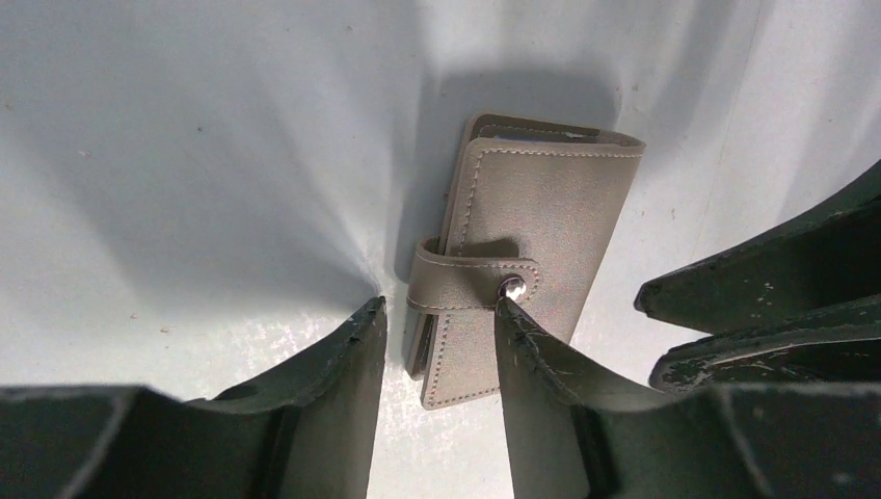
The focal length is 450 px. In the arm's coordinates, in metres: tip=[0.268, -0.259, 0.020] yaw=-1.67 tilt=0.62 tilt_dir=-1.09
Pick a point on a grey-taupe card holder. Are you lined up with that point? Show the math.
Grey-taupe card holder: pixel (542, 177)
Spot straight below the gripper: (438, 307)
Error right in the picture ≈ 0.036 m
Error up in the picture ≈ 0.040 m
Picture right, in the arm's axes = (cos(yaw), sin(yaw)) = (cos(-1.67), sin(-1.67)) = (-0.099, -0.995)
Picture up, in the arm's axes = (-sin(yaw), cos(yaw)) = (0.995, -0.099)
Move = error right * picture right + error up * picture up = 0.036 * (-0.099, -0.995) + 0.040 * (0.995, -0.099) = (0.036, -0.040) m
Target = tip + move = (0.268, -0.259) + (0.036, -0.040) = (0.304, -0.299) m
Distance to move = sqrt(0.036^2 + (-0.040)^2) = 0.054 m
Lined up (within 0.02 m)? 0.054 >= 0.02, so no
